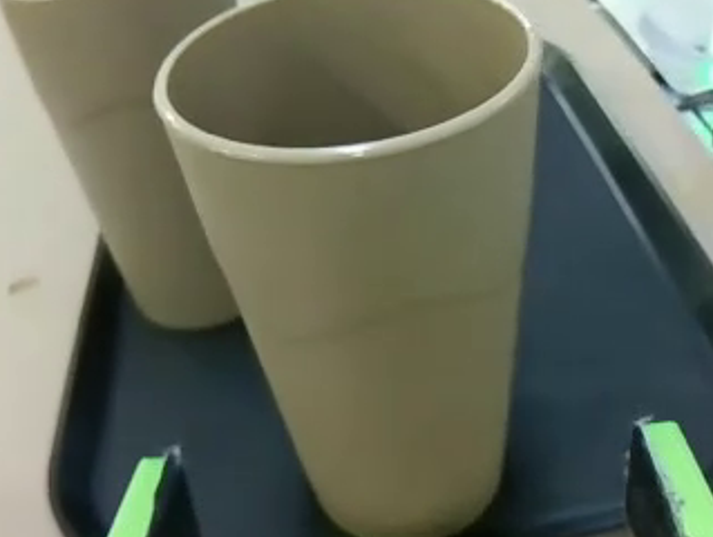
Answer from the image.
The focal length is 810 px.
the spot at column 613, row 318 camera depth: 31.8 cm
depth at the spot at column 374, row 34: 21.2 cm
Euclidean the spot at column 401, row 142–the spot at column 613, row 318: 20.3 cm
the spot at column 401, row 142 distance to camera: 14.5 cm
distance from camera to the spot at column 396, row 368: 18.8 cm
